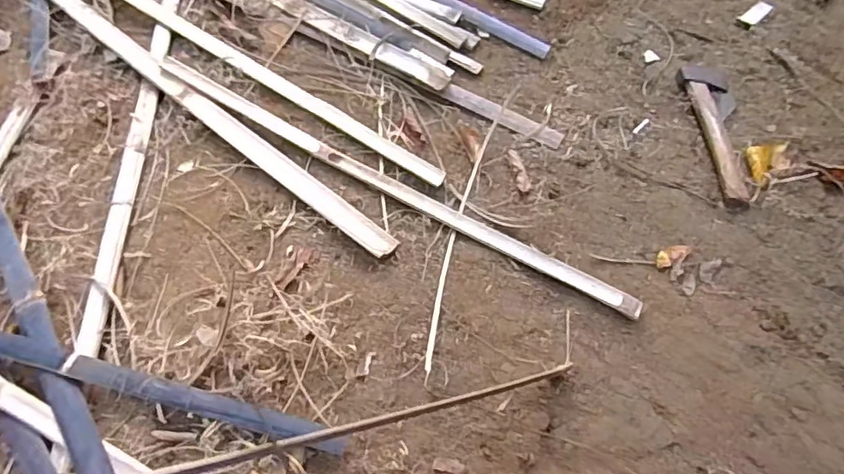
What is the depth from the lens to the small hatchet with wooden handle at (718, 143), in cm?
94.6
